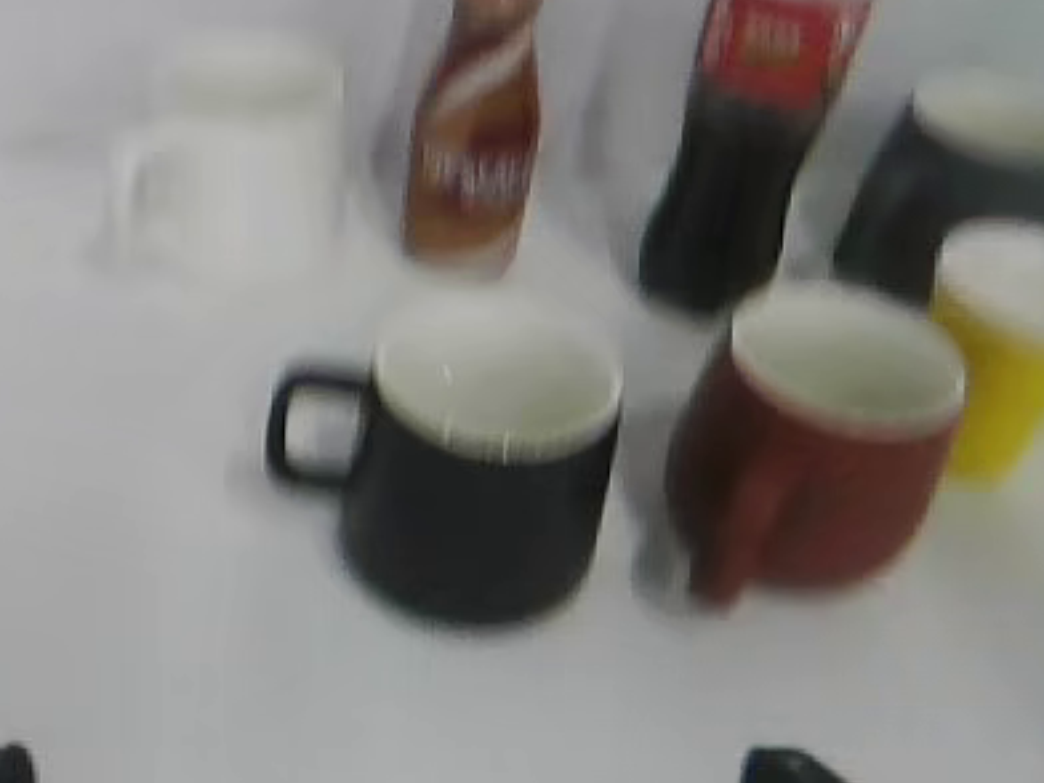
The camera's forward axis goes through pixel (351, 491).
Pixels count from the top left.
Input: What is the 3D position of the black cup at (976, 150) relative to the camera, given as x, y, z in inches with axes x right, y forward, z up?
Output: [10.5, 22.2, 5.7]
Input: What are the coordinates, in inches, of the white mug in a camera-centered frame with axes x right, y forward, z up?
Output: [-2.0, 21.3, 5.0]
Input: quick one: x, y, z of the bottle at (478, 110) from the camera in inches? axes x right, y forward, z up.
Output: [2.1, 21.7, 6.3]
